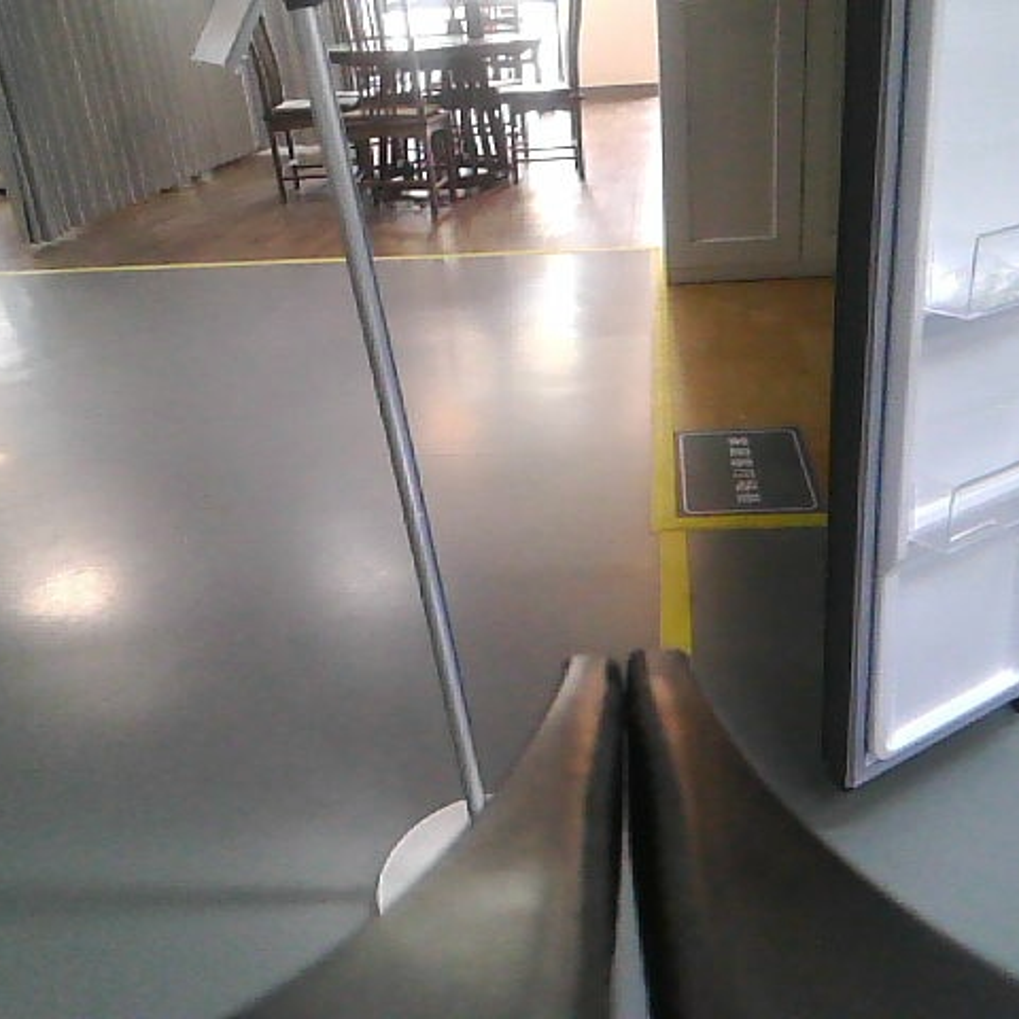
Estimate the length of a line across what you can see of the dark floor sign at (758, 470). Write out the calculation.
Real size ≈ 28.1 cm
Edges: (679, 474), (809, 468)
Size in the image = sqrt((809 - 679)^2 + (474 - 468)^2) = 130 px
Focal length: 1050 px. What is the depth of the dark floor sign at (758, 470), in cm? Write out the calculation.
Depth = focal length * real size / size in the image = 1050 * 28.1 / 130 = 227.0 cm
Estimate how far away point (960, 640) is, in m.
1.346
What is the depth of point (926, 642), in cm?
129.9
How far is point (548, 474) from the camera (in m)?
2.357
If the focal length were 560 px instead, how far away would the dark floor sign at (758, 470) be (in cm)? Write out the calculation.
Depth = focal length * real size / size in the image = 560 * 28.1 / 130 = 121.0 cm
